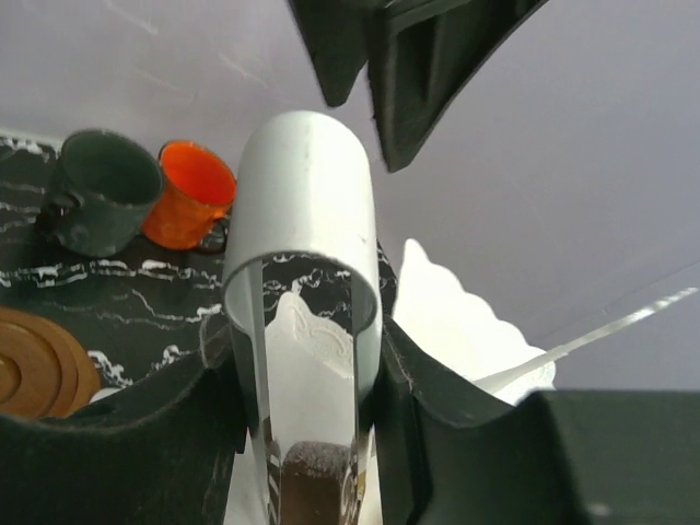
Q1. In this picture, how far from the camera is the spot at x=474, y=254?
A1. 0.740 metres

Q2. Would you say the spot at x=147, y=70 or the spot at x=148, y=503 is farther from the camera?
A2. The spot at x=147, y=70

Q3. Say the depth of the spot at x=550, y=156.
A3. 0.672 metres

